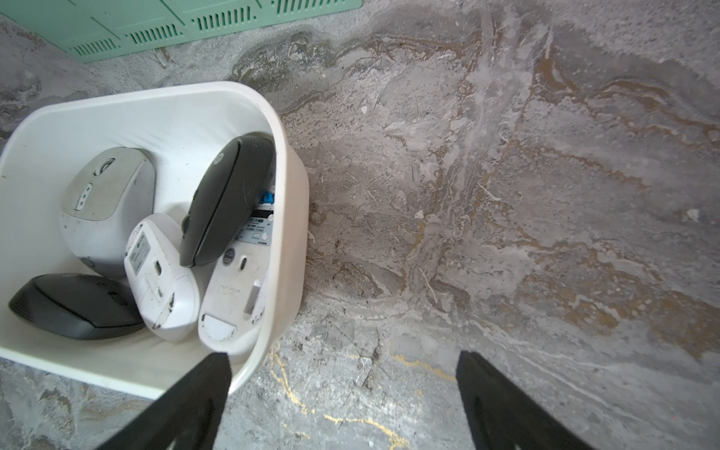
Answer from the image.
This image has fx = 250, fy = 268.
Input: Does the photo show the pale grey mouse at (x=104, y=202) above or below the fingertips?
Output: above
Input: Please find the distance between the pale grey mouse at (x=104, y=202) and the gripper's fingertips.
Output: 0.232 m
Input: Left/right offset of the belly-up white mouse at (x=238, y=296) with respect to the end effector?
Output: left by 0.067 m
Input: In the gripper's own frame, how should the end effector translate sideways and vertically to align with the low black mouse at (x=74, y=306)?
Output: left by 0.186 m and down by 0.037 m
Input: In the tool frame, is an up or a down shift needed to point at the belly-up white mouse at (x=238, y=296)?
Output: down
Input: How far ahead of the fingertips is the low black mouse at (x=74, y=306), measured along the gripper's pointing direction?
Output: 0.065 m
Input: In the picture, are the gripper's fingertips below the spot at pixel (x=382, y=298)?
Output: yes
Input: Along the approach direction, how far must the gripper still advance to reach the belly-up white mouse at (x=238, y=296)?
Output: 0.057 m
